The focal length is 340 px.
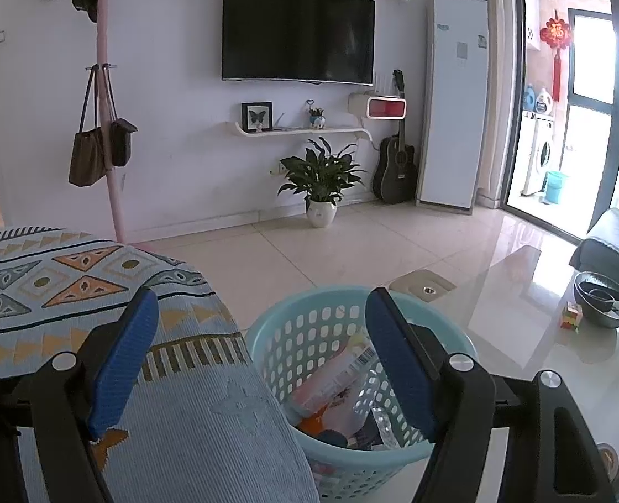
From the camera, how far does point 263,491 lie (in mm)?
156

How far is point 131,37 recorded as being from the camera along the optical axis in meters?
1.274

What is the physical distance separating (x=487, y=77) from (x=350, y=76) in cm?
105.9

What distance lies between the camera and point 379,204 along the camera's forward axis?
2.536m

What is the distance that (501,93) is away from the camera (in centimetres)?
222.5

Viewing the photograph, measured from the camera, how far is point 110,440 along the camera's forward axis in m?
0.154

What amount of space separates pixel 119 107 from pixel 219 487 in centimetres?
177.8

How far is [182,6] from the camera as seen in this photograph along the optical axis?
1329 mm

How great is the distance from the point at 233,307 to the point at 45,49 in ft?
5.143

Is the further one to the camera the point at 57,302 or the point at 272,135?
the point at 272,135

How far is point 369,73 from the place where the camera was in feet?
6.823

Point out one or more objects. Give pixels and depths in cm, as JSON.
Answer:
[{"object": "patterned cloth", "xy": [56, 281], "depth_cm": 27.0}, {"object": "tiled floor", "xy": [321, 252], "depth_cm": 186.3}, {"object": "pale green basket", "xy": [266, 347], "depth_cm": 39.1}]

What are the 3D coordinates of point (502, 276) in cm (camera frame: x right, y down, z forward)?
(60.6, 9.5, 94.6)

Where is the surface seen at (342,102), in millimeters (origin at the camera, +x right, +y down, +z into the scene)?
(244, -987, 2124)

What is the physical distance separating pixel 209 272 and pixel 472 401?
164.5cm

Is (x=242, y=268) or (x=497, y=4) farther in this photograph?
(x=497, y=4)

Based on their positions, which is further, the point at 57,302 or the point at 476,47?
the point at 476,47

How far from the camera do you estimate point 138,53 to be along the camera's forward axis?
133.9 cm
